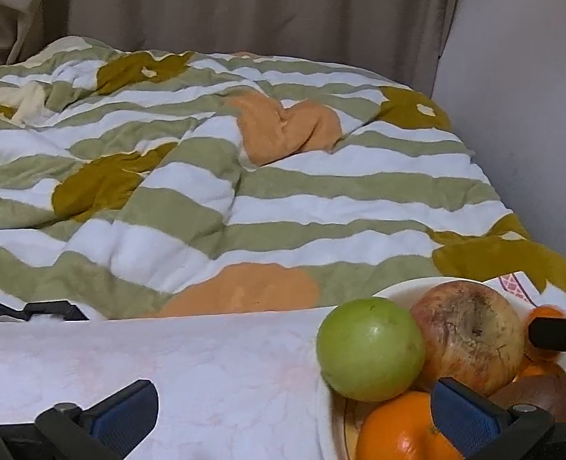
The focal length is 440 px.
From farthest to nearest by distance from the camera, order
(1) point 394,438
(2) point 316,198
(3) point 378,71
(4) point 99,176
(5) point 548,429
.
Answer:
(3) point 378,71 > (2) point 316,198 > (4) point 99,176 > (1) point 394,438 > (5) point 548,429

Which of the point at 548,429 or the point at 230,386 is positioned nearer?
the point at 548,429

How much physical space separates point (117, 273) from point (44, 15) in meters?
0.98

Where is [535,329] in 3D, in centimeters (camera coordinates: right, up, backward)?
(14.7, -5.4, -21.9)

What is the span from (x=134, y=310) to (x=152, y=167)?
0.27 metres

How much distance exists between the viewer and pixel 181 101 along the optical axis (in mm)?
866

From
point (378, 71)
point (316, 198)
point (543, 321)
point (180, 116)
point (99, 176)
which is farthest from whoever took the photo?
point (378, 71)

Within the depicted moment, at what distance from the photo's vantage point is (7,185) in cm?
60.9

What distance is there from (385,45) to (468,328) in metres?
1.28

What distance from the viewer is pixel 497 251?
51.2 centimetres

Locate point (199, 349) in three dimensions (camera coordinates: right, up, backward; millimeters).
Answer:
(-52, -73, -260)

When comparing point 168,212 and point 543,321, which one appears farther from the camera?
point 168,212

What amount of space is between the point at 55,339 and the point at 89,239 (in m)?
0.27

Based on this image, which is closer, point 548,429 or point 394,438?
point 548,429

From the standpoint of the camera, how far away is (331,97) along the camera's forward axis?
0.91 meters

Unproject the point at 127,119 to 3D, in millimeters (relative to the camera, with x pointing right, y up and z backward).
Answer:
(-295, 217, -784)

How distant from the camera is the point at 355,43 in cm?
130.6

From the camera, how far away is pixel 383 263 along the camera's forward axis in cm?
52.5

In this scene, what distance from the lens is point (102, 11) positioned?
3.530 ft

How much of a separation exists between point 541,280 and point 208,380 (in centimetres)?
42.2

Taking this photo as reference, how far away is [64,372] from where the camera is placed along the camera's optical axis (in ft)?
0.75

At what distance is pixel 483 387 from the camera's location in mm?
198

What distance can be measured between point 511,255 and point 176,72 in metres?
0.83
